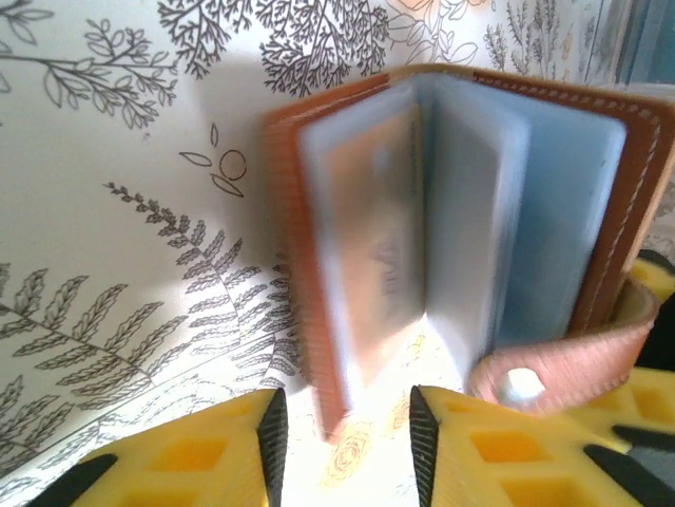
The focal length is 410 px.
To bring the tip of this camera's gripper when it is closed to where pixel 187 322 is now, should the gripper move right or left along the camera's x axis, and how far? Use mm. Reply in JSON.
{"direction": "left", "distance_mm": 40}

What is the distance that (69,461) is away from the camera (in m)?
0.089

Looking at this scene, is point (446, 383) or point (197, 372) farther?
point (446, 383)

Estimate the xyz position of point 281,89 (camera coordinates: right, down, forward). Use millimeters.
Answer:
(-15, -41, 102)

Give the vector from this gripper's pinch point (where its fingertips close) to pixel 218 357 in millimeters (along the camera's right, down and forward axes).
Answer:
(-35, -6, 18)

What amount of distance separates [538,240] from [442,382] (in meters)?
0.157

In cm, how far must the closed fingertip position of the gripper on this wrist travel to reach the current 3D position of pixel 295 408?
5.7

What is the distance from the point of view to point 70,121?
2.83 inches

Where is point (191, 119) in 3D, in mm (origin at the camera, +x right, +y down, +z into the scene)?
(-32, -29, 88)

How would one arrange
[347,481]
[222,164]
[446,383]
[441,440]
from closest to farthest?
[441,440] → [222,164] → [347,481] → [446,383]

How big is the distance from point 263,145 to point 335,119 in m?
0.020

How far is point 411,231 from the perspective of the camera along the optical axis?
0.131 meters

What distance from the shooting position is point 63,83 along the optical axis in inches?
2.75

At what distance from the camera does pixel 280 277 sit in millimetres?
120

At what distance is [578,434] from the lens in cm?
6.6

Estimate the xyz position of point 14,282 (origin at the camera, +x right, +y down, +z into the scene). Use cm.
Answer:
(-5.8, 0.5, 7.3)

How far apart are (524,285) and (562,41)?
0.619 feet

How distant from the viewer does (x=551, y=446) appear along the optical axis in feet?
0.214

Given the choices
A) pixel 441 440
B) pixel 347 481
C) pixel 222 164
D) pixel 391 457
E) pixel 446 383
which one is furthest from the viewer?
pixel 446 383

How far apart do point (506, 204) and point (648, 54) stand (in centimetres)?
25.5

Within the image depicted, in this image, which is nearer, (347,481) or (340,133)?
(340,133)

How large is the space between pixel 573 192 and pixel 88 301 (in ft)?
0.354

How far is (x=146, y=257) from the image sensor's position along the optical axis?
3.51 inches

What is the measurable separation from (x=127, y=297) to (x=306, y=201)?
0.045m

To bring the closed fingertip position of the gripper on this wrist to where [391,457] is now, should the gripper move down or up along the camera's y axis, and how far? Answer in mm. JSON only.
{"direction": "down", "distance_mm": 74}

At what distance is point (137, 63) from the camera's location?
0.253 ft
